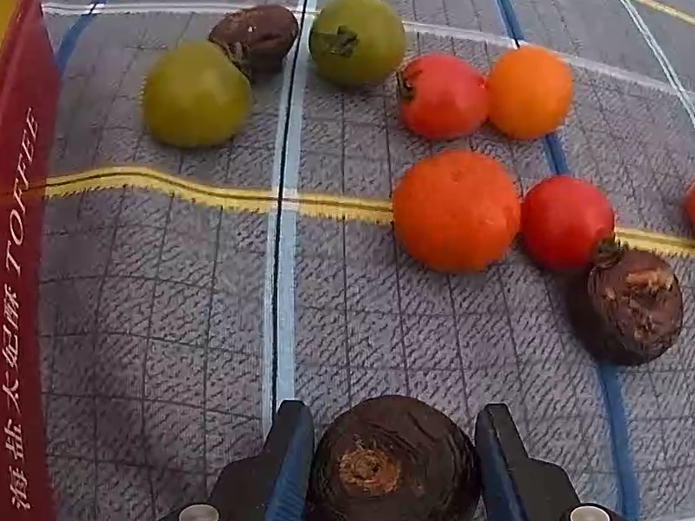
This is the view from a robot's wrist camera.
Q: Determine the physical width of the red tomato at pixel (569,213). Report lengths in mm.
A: 27 millimeters
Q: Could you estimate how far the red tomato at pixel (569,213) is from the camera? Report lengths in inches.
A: 6.1 inches
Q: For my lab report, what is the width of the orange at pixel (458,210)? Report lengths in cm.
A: 3.7 centimeters
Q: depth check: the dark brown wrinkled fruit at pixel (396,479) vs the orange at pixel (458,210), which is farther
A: the orange
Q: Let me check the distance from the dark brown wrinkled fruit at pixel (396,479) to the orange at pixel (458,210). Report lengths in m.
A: 0.073 meters
